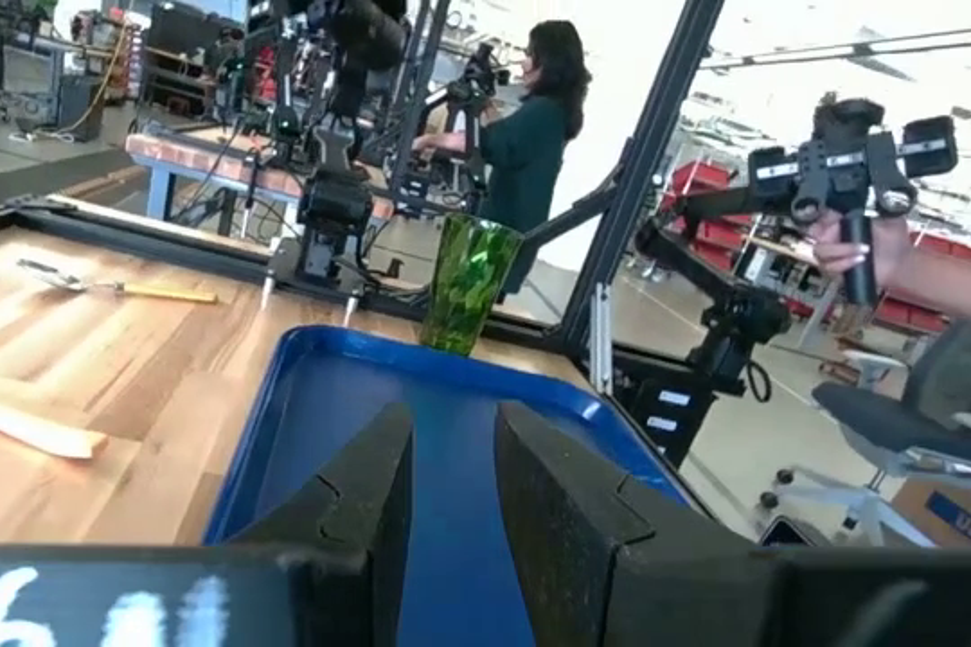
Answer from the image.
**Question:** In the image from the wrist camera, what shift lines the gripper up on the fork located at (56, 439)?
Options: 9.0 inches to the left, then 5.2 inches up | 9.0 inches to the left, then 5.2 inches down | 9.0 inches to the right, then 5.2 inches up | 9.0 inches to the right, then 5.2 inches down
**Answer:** 9.0 inches to the left, then 5.2 inches down

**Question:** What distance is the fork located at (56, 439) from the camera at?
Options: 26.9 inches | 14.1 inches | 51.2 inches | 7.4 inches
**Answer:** 14.1 inches

